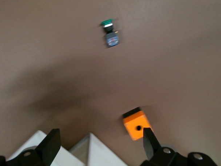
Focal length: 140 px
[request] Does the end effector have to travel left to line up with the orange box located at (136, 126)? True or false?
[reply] false
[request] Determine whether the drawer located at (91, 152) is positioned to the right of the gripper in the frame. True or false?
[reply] false
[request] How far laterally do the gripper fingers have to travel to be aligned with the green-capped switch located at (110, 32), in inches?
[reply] 0.5 inches to the right
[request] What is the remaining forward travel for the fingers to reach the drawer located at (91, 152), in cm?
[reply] around 26.5 centimeters
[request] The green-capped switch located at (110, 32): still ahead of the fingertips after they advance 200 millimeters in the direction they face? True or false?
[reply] true
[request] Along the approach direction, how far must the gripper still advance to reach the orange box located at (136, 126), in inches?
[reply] around 12.3 inches
